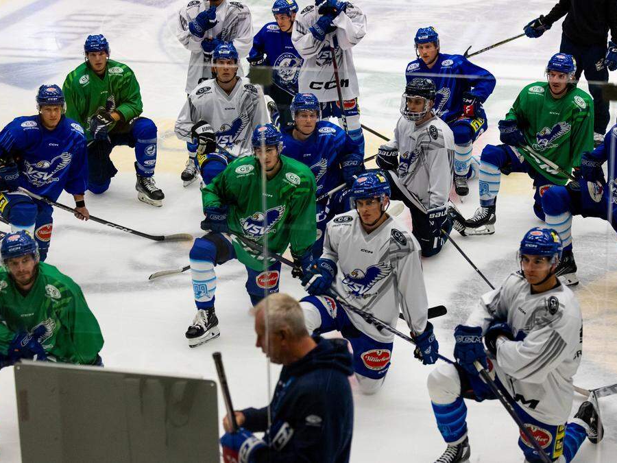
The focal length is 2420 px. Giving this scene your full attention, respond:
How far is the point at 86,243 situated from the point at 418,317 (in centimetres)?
173

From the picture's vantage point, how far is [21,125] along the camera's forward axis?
35.2 ft

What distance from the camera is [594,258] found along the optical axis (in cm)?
845

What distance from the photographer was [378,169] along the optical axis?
35.4ft

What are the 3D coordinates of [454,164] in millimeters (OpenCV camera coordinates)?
(694, -317, 11522)

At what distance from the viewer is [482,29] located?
18075mm

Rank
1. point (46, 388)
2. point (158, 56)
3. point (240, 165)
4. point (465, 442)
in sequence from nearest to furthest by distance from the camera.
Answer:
1. point (46, 388)
2. point (465, 442)
3. point (240, 165)
4. point (158, 56)

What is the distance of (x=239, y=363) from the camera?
285 inches

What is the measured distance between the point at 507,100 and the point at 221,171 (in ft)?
4.78

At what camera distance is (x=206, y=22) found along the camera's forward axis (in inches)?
530

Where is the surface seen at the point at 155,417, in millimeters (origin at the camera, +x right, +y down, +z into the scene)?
(-416, 504, 6578)

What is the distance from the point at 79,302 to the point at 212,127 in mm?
3846

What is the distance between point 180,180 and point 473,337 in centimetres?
464

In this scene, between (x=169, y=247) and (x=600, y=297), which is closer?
(x=600, y=297)

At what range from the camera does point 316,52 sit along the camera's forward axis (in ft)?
43.0

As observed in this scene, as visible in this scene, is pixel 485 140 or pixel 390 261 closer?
pixel 390 261

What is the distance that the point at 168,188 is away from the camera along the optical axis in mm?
11762

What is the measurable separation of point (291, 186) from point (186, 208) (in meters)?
3.04

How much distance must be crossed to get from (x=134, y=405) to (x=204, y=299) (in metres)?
2.69

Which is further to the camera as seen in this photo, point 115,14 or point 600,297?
point 115,14

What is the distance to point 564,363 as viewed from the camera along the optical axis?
7.71 m

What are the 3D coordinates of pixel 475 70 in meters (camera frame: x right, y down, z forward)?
(0.90, -0.86, 13.00)

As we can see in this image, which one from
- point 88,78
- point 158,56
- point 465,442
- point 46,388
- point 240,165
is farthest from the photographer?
point 158,56
